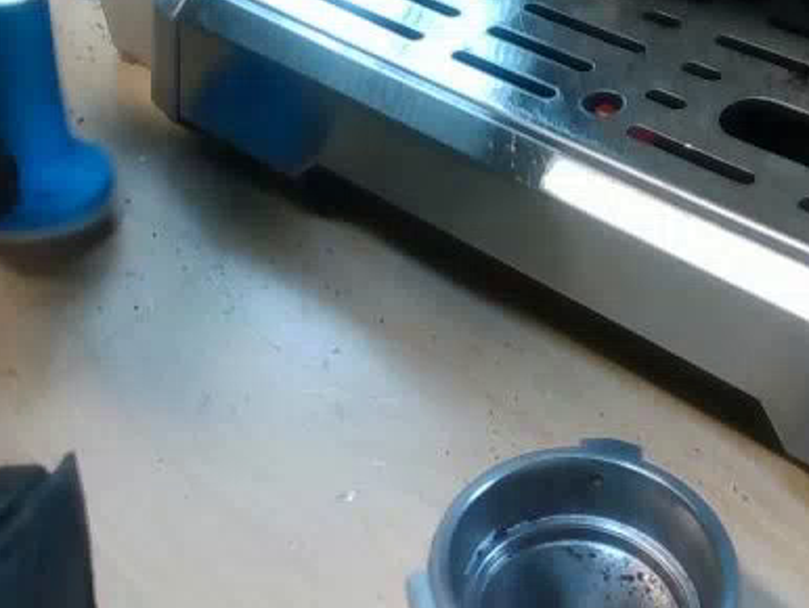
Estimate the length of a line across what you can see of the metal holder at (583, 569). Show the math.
True span ≈ 6.6 cm
Edges: (409, 581), (738, 581)
Apparent span = 738 - 409 = 329 px
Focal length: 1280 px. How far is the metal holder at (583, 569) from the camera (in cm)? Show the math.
Distance = focal length × true span / apparent span = 1280 × 6.6 / 329 = 25.7 cm
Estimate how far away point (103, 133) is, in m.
0.44
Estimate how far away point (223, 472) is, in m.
0.32
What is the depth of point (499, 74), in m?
0.35
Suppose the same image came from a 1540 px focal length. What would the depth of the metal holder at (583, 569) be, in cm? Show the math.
Distance = focal length × true span / apparent span = 1540 × 6.6 / 329 = 30.9 cm
